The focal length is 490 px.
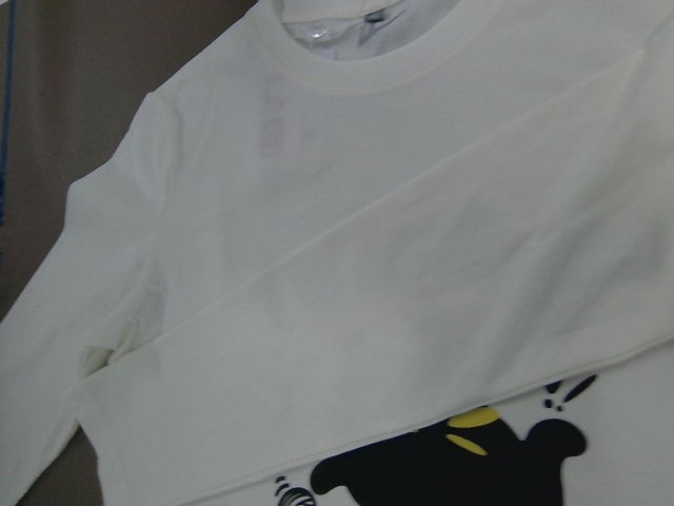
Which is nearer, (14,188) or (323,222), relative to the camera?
(323,222)

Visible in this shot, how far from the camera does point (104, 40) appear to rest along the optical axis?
1.491ft

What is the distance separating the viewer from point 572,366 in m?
0.266

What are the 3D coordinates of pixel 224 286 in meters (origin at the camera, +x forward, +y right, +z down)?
(0.362, -0.084, 0.026)

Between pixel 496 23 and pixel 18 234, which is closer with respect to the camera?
pixel 496 23

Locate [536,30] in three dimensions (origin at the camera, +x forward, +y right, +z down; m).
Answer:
(0.302, 0.123, -0.137)

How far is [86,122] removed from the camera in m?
0.447

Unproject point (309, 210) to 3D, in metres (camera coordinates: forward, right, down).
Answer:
(0.345, -0.021, -0.029)

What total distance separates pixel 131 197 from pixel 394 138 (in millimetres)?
231

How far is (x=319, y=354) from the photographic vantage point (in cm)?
32.5

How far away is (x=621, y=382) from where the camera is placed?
0.841 feet

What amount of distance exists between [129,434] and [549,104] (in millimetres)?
377

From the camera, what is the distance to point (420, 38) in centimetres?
33.1

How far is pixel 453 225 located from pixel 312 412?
15.2cm

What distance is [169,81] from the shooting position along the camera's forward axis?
1.361ft

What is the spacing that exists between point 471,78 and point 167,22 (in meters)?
0.275

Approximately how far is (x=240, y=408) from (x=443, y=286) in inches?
6.51

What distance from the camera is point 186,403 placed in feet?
1.179

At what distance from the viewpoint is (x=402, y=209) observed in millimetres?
318

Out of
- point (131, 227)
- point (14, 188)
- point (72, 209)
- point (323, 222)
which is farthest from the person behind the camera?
point (14, 188)

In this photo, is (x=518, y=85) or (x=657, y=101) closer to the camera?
(x=657, y=101)

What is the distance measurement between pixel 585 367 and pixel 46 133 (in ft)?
1.618

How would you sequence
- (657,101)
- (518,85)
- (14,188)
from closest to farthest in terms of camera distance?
(657,101), (518,85), (14,188)
